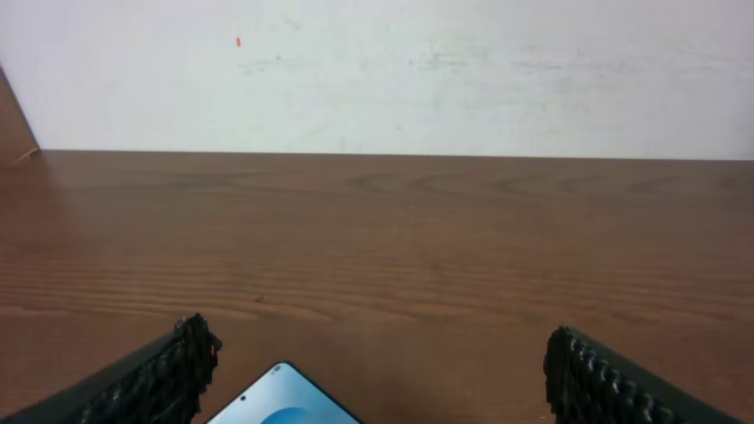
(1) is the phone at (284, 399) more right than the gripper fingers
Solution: no
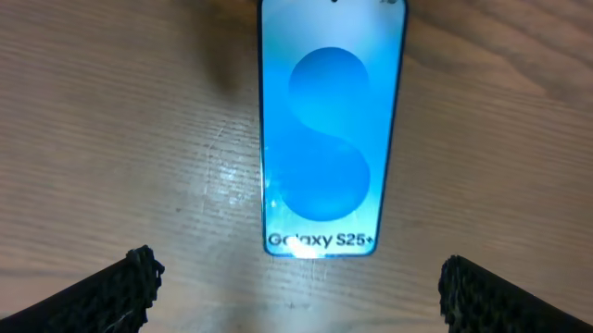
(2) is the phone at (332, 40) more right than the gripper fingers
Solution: yes
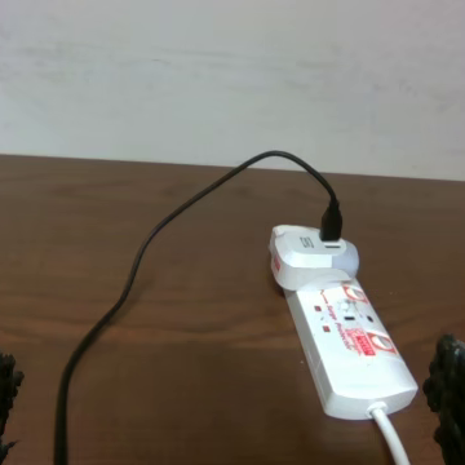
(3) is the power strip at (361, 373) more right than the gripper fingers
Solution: yes
